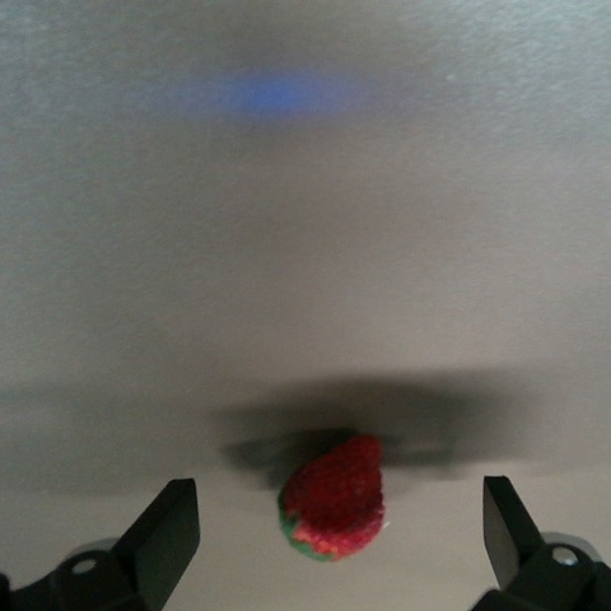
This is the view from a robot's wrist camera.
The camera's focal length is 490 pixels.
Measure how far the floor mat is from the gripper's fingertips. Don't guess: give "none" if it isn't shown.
none
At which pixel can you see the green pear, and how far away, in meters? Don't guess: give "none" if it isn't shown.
none
Give a pixel on the strawberry, and its distance along the optical axis in meters. Don't guess: give "none" if it isn't shown.
<334, 499>, 0.145m
